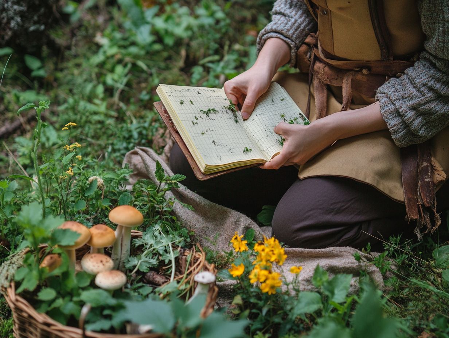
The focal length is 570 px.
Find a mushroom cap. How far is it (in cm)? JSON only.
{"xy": [126, 216], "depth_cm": 85.4}
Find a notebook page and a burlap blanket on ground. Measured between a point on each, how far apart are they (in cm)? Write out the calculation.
Notebook page: pixel (209, 125), depth ≈ 104.3 cm
Burlap blanket on ground: pixel (238, 222), depth ≈ 108.0 cm
Difference across the image ≈ 18.9 cm
Depth difference = 108.0 − 104.3 = 3.7 cm
Distance = √(difference across the image² + depth difference²) = √(18.9² + 3.7²) = 19.3 cm
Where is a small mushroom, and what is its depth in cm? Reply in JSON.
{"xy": [123, 232], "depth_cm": 88.8}
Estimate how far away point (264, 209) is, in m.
1.165
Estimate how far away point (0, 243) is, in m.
1.020
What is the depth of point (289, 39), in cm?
114.4
